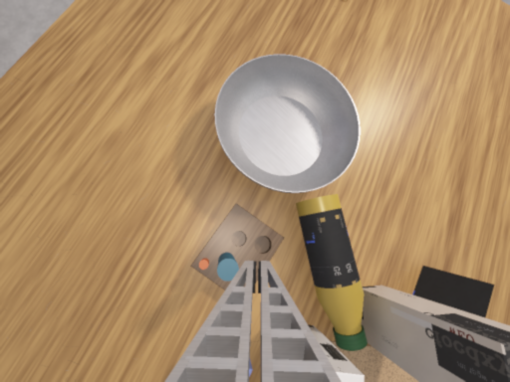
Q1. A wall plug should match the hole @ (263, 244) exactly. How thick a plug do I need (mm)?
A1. about 19 mm

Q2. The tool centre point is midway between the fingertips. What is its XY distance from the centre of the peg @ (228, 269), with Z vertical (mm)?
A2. about 17 mm

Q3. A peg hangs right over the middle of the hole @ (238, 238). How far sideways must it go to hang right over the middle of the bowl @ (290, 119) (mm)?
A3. about 135 mm

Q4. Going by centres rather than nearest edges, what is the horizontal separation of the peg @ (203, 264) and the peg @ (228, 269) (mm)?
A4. about 22 mm

